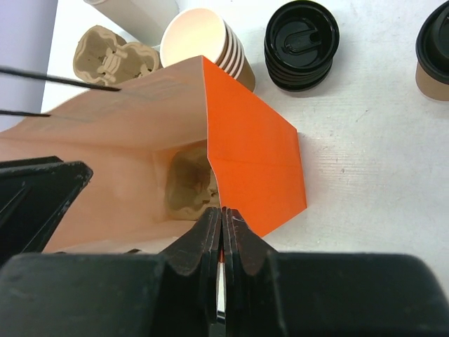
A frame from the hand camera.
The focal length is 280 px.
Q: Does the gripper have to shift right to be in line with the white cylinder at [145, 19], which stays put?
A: No
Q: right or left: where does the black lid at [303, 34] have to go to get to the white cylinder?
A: left
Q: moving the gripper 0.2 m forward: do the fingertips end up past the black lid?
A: No
